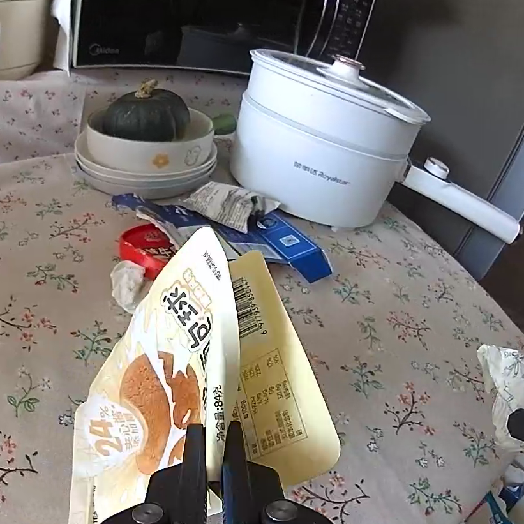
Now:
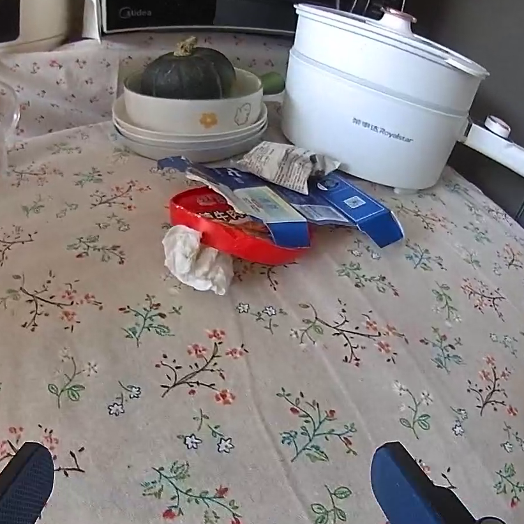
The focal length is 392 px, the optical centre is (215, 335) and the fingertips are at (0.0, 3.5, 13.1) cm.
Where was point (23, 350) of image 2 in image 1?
out of view
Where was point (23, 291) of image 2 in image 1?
out of view
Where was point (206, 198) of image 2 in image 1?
[152, 235]
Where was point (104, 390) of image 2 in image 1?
[56, 403]
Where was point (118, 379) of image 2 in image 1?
[68, 394]
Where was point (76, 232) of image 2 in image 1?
[36, 260]
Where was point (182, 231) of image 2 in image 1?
[128, 266]
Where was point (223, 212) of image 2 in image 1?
[167, 248]
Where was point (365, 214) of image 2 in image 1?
[297, 252]
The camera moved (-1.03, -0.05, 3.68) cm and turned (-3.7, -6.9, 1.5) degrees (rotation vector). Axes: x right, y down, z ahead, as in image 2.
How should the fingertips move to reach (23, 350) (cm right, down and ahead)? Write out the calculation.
Same point in image 1: out of view, so can't triangulate
Depth ≈ 23.0 cm
Right of the camera ≈ -12.3 cm
Down from the camera ≈ 1.0 cm
Offset = (right, down, depth) - fingertips = (-12.3, 1.0, 23.0) - (0.0, 3.5, 13.1) = (-12.3, -2.5, 9.9) cm
Is that point where the fingertips would close? no
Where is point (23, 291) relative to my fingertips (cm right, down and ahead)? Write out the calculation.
Same point in image 1: out of view, so can't triangulate
Depth ≈ 26.1 cm
Right of the camera ≈ -14.0 cm
Down from the camera ≈ -3.1 cm
Offset = (right, down, depth) - fingertips = (-14.0, -3.1, 26.1) - (0.0, 3.5, 13.1) = (-14.0, -6.6, 13.0) cm
Is that point where the fingertips would close? no
